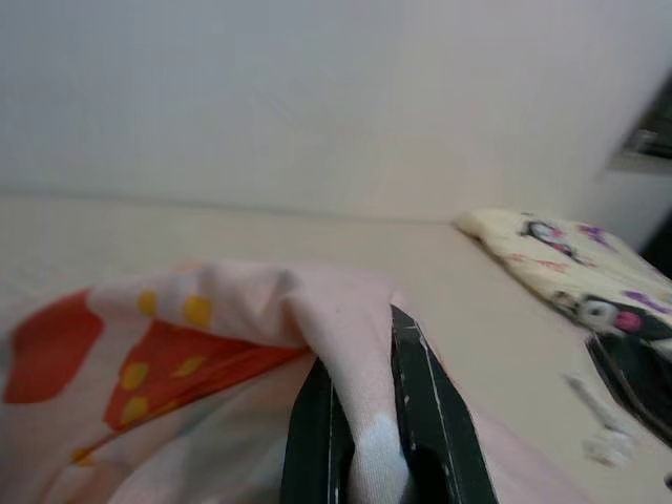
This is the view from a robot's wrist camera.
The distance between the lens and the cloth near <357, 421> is 0.067 meters.
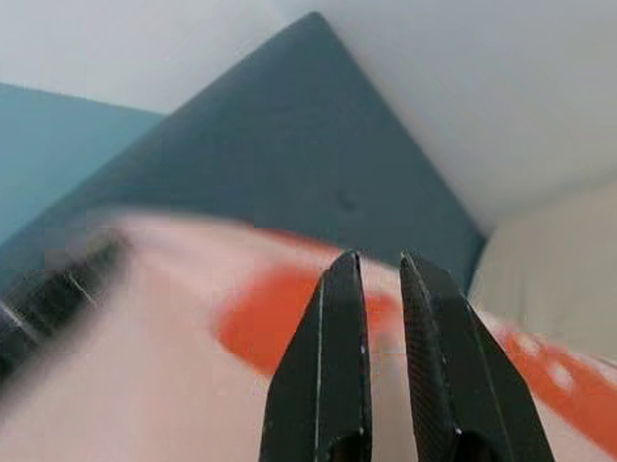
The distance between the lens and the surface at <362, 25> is 0.801 meters.
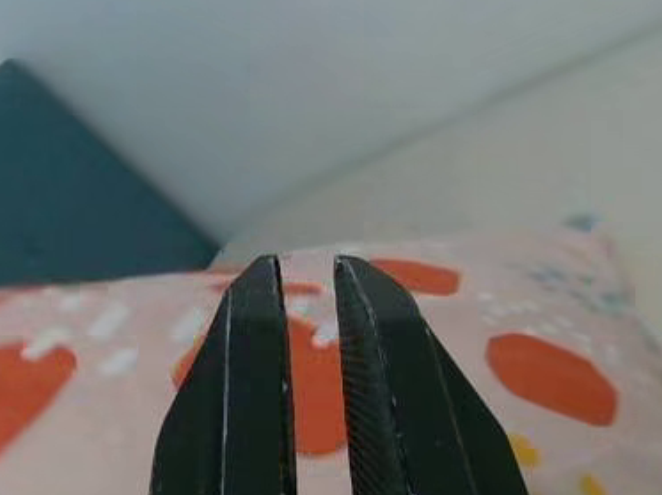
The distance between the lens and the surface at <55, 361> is 0.248 meters.
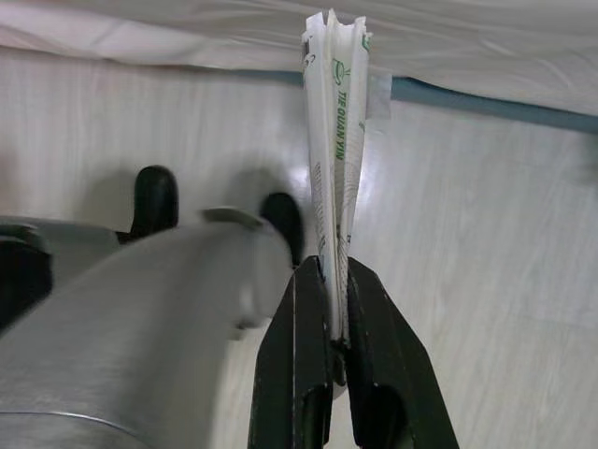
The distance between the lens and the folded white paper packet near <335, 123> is 0.103 meters.
